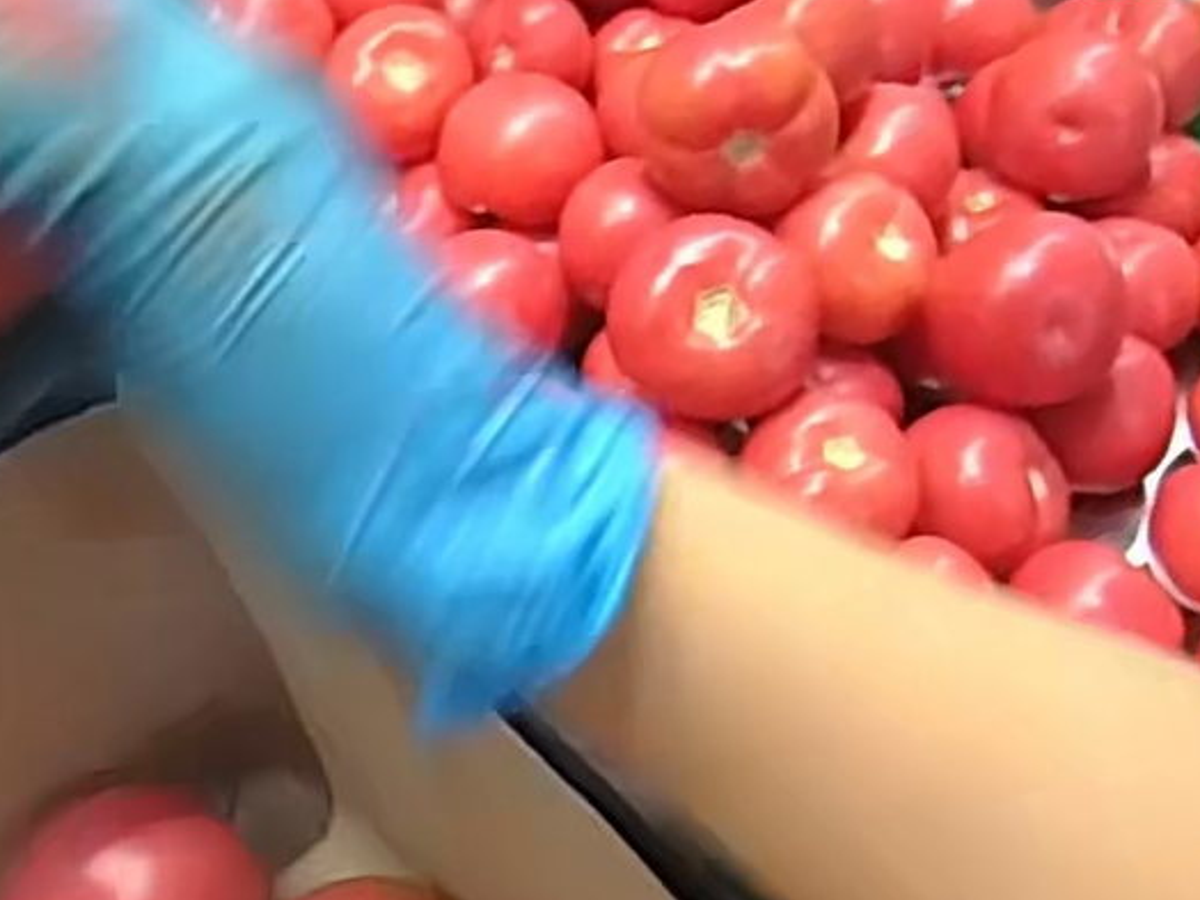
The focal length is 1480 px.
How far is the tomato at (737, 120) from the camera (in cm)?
61.2
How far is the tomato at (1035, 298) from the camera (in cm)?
61.2
